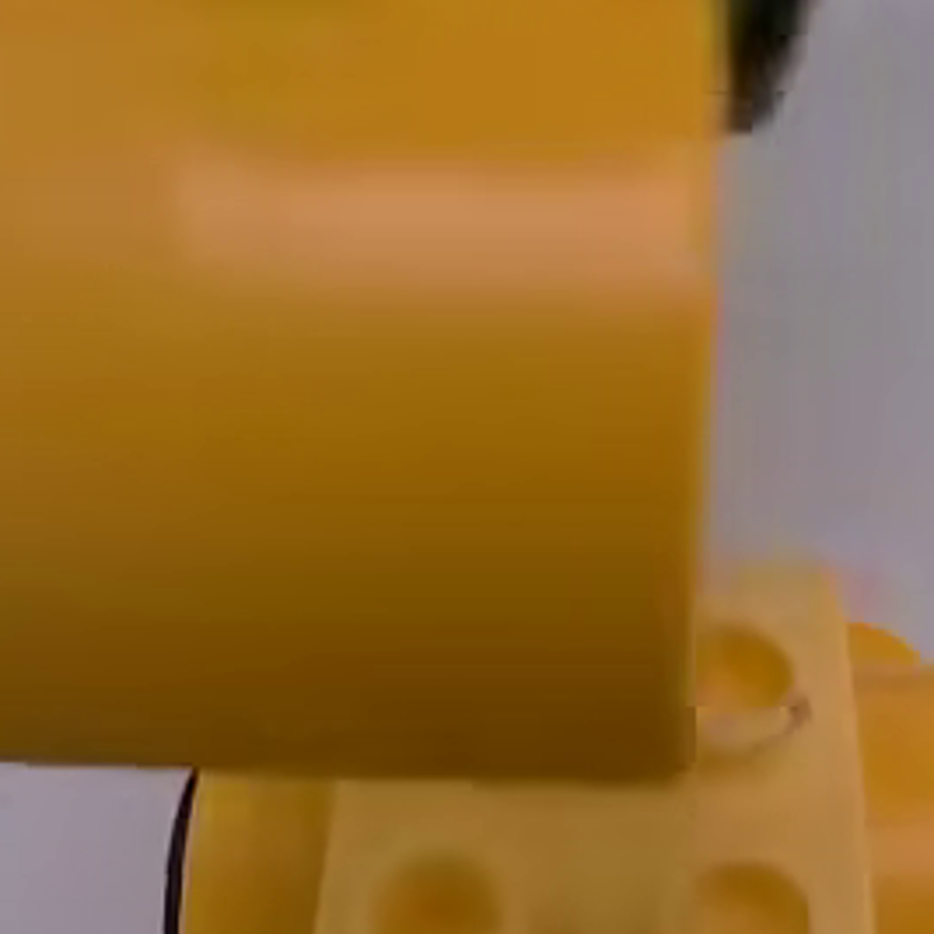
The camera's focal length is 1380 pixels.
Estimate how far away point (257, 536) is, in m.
0.042
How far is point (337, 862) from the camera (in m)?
0.071
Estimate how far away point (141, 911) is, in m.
0.126
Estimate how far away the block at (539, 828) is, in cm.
7.3
